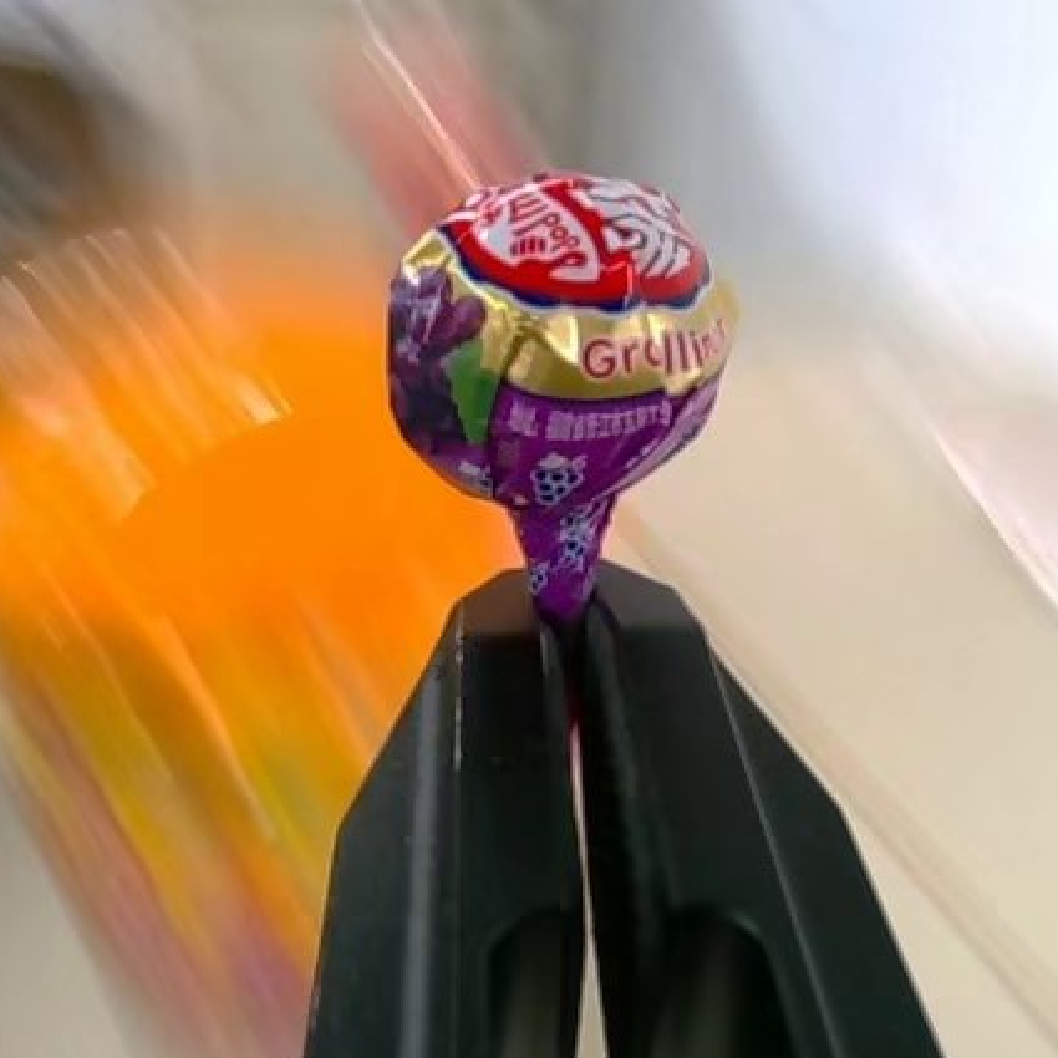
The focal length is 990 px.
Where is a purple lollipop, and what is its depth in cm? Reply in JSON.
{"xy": [558, 367], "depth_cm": 7.1}
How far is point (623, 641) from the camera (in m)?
0.077
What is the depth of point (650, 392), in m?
0.074
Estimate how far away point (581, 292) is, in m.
0.072
